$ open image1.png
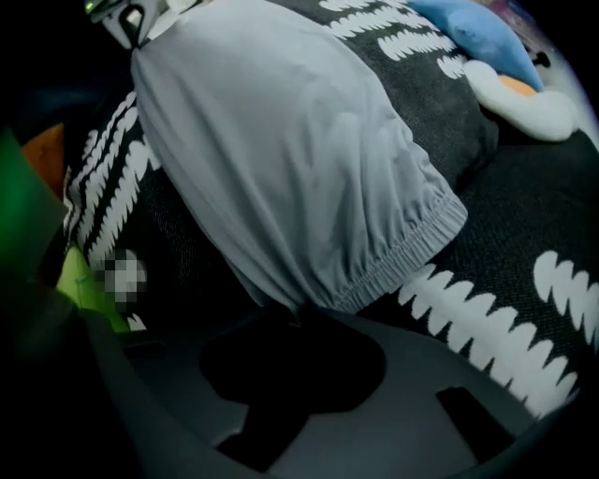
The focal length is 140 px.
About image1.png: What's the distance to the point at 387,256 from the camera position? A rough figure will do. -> ~4 in
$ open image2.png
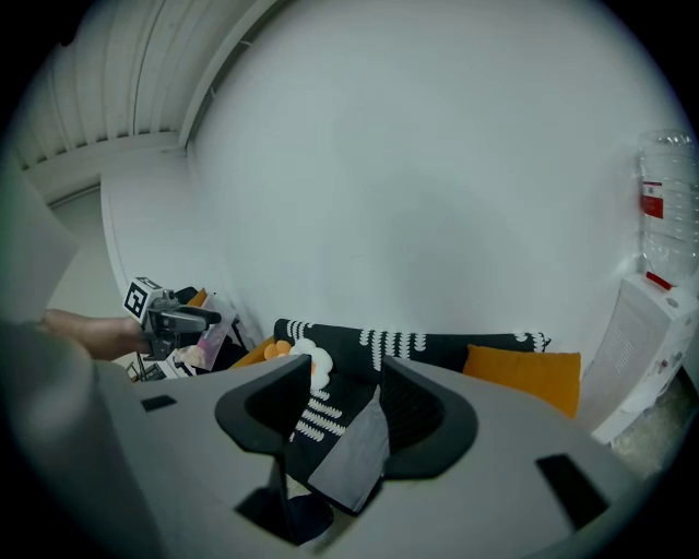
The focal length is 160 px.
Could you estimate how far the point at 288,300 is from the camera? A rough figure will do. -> ~41 in
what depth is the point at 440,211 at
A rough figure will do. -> ~18 in
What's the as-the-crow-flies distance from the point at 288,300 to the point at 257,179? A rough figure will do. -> ~30 in
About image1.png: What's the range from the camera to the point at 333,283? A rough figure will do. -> ~4 in
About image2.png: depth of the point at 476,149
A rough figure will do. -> ~13 in
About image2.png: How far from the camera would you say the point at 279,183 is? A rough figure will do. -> ~29 in
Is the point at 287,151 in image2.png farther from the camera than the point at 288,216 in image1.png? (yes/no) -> yes
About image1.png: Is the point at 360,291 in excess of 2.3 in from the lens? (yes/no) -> yes
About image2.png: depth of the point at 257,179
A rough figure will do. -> ~32 in
